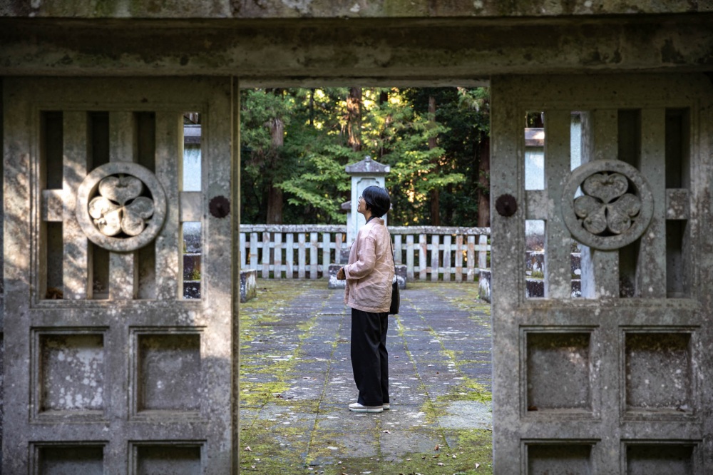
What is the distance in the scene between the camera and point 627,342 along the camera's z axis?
3.37 meters

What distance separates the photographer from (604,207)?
329cm

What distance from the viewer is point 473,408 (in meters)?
5.30

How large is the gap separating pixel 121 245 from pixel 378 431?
2296mm

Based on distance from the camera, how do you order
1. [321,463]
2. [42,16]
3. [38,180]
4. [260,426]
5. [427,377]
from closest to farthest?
[42,16]
[38,180]
[321,463]
[260,426]
[427,377]

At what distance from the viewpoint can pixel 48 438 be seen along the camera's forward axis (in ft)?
10.8

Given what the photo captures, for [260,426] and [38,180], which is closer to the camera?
[38,180]

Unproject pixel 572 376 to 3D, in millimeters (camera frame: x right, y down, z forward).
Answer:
(1059, 684, 3398)

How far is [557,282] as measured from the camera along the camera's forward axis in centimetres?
334

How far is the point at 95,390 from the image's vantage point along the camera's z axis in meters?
3.35

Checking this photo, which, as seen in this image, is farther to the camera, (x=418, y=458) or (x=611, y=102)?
(x=418, y=458)

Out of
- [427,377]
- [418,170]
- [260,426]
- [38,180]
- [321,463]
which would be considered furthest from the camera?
[418,170]

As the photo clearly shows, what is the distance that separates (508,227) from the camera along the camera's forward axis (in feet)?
10.9

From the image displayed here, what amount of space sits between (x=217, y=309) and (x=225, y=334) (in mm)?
127

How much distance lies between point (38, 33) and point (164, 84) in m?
0.57

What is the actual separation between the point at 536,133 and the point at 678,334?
22.2 ft

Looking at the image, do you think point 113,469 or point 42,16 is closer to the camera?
point 42,16

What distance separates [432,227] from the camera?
55.1 feet

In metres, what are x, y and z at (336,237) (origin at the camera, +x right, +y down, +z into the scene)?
(-0.49, -0.01, 16.64)

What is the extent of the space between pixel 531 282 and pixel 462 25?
6764mm

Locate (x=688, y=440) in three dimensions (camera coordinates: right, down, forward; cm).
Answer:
(158, 97, 330)

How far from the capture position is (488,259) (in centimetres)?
2150

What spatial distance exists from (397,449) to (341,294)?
9.40 meters
